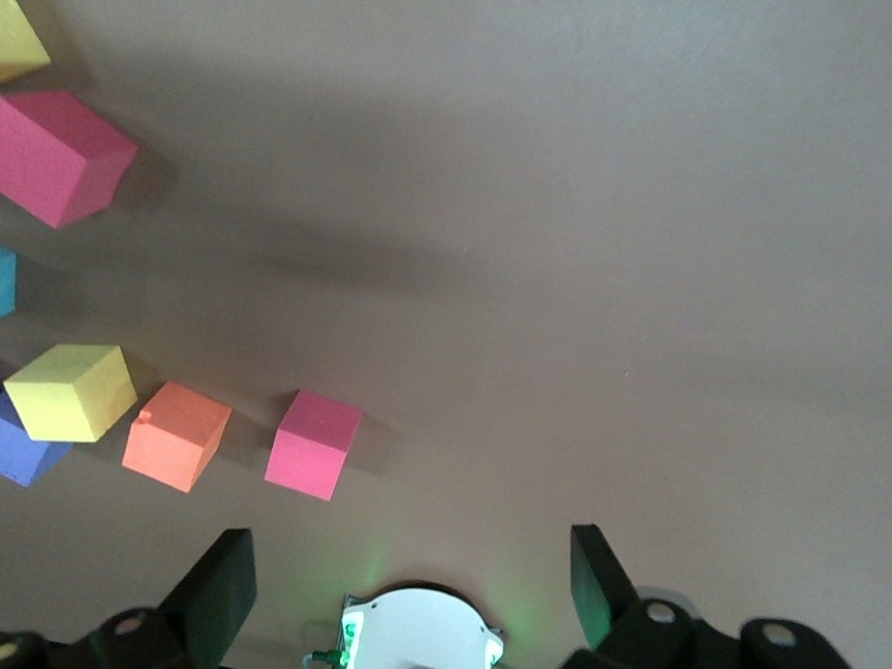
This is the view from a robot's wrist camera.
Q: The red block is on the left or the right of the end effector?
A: left
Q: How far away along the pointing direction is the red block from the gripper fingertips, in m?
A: roughly 0.273 meters
